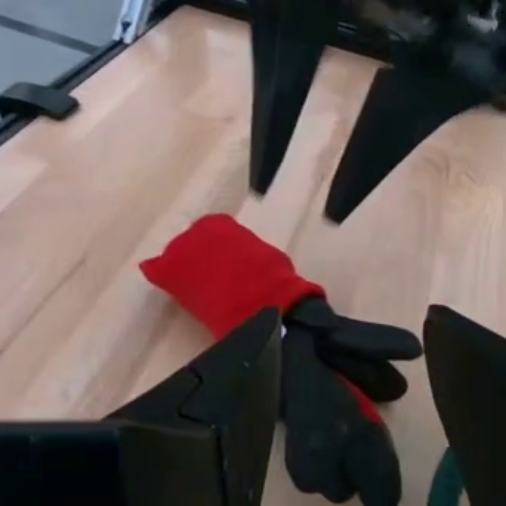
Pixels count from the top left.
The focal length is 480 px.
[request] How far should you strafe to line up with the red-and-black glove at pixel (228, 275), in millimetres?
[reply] left 47 millimetres
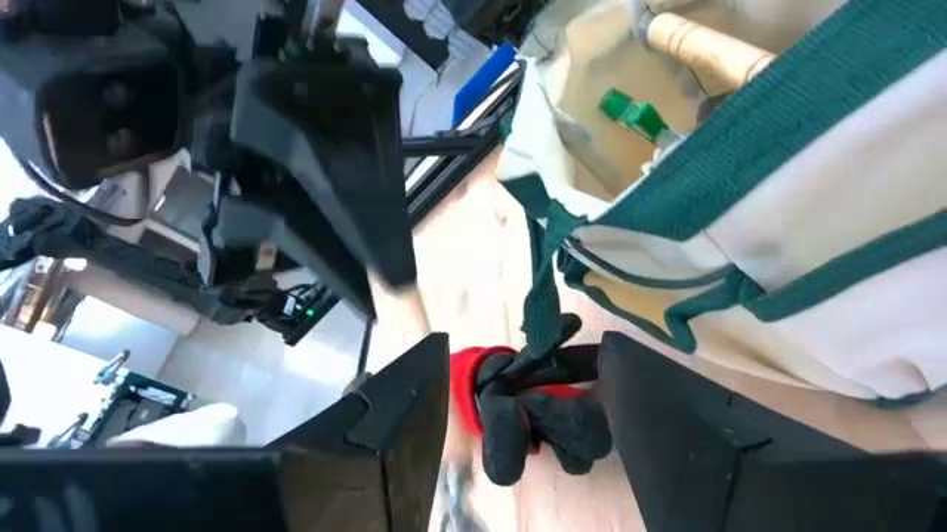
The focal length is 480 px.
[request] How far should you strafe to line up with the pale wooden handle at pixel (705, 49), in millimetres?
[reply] right 88 millimetres
